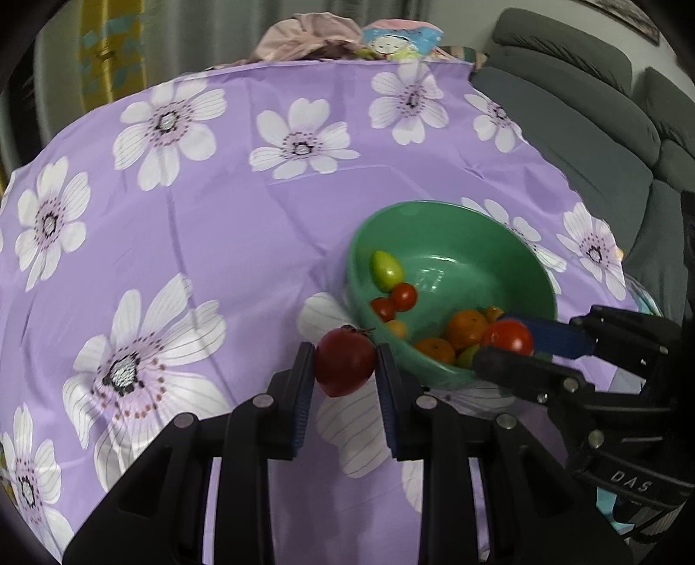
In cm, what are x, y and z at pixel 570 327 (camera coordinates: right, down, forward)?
(11.4, 2.2, 10.0)

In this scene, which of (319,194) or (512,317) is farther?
(319,194)

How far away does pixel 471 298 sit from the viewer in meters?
0.29

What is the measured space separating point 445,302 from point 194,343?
0.859 ft

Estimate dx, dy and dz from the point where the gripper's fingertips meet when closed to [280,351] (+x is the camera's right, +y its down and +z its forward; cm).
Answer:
(-6.1, 2.6, 9.8)

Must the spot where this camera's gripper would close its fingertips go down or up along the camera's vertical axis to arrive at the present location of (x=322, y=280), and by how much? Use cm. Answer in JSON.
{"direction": "up", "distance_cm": 3.9}

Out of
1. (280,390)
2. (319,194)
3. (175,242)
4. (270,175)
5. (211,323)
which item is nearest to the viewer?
(280,390)

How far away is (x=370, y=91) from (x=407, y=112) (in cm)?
10.9

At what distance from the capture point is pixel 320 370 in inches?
4.31

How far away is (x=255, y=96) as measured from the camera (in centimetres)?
42.8

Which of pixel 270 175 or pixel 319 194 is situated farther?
pixel 270 175

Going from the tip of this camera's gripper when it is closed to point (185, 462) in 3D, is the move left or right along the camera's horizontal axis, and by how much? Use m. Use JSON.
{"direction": "left", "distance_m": 0.041}

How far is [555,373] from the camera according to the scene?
0.256 ft

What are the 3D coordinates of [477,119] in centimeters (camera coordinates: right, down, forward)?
(35.5, -45.4, 56.9)

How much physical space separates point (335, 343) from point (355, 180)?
15.54 inches

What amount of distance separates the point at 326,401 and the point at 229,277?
177 millimetres

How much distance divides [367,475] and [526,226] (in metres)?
0.52

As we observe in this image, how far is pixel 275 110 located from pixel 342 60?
7.77 inches

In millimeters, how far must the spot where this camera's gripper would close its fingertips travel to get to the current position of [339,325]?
97

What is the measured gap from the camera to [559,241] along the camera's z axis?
0.44m

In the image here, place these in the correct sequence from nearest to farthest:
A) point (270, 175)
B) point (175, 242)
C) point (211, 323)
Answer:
point (211, 323), point (175, 242), point (270, 175)

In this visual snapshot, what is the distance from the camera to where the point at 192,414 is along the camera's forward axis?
6.6 cm

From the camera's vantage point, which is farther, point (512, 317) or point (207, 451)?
point (512, 317)

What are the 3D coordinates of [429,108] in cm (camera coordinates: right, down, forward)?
(21.2, -45.9, 56.3)

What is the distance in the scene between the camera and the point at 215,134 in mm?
413

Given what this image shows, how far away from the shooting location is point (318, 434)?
192 mm

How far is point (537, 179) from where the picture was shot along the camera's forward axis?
484mm
